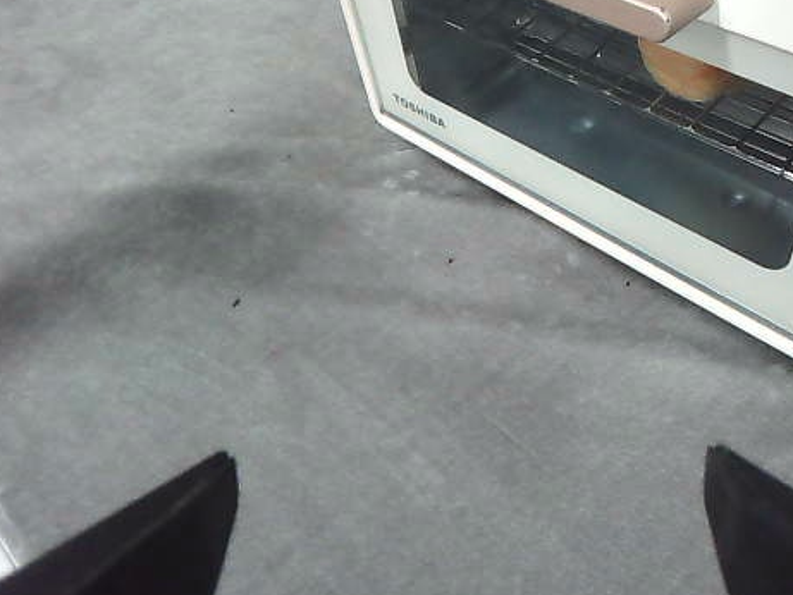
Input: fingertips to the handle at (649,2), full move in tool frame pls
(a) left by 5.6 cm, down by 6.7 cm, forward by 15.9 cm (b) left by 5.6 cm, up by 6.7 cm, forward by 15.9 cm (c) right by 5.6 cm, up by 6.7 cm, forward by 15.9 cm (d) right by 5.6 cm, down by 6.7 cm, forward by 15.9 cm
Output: c
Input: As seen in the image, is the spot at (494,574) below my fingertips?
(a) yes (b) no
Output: a
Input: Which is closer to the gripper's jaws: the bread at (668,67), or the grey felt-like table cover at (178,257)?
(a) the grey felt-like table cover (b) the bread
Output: b
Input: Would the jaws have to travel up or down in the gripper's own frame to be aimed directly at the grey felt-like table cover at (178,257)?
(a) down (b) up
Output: a
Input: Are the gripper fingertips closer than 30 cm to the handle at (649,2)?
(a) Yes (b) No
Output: a
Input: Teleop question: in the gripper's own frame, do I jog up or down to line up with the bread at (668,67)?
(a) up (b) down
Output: a
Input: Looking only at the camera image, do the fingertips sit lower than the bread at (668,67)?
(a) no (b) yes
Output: b
